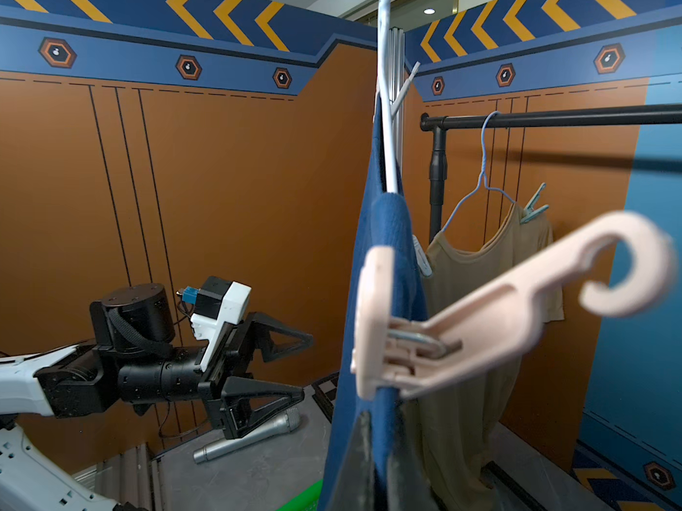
Input: camera-to-point 593,510 minus camera-to-pink pin seen at 373,331?
1) 38.4 centimetres
2) 53.8 centimetres
Output: 2)
Input: Estimate the distance that separates the pink pin seen at 373,331 and point 142,100.
1) 77.6 centimetres
2) 137.0 centimetres
3) 44.0 centimetres
4) 241.8 centimetres
Output: 1)
Input: Please tell me the depth of point 142,100 as seen from the camera.
1) 45.3 centimetres
2) 67.5 centimetres
Output: 2)
Input: How far are point 593,510 and point 393,162 from each other?
1) 85.4 centimetres
2) 183.9 centimetres
Output: 1)
Input: how about point 175,438, is it farther than 200 centimetres from the camera
1) No
2) Yes
Output: 1)
Input: For this image, determine the depth of point 639,442.
1) 56.1 centimetres
2) 110.3 centimetres
Output: 1)
Input: Which object lies further away from the lens, point 393,162 or point 492,210?
1) point 492,210
2) point 393,162
Output: 1)
